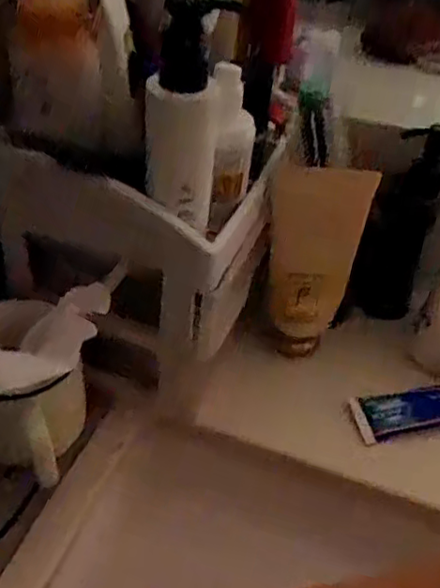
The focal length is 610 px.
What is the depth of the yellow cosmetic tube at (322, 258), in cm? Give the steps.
Opposite edges: (328, 166), (307, 355)
Actual size ≈ 15.1 cm
Size in the image = sqrt((328 - 307)^2 + (355 - 166)^2) = 190 px
Depth = focal length * actual size / size in the image = 610 * 15.1 / 190 = 48.5 cm
